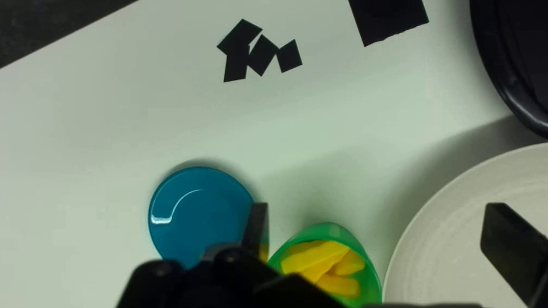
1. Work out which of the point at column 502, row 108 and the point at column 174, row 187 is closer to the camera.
The point at column 502, row 108.
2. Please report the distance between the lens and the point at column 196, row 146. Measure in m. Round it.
0.34 meters.
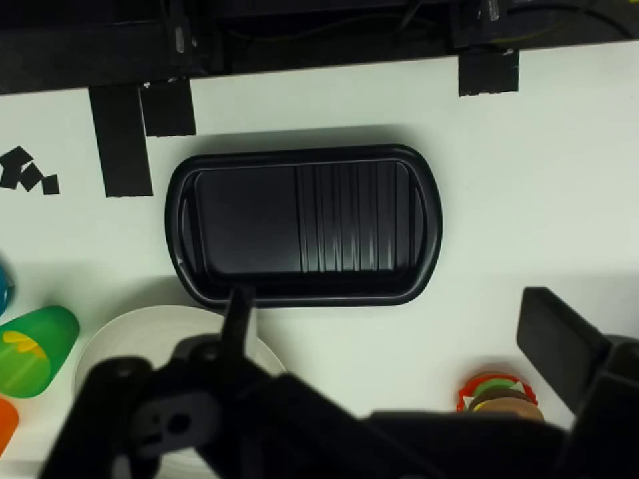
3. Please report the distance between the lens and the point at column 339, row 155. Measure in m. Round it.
0.44 meters.
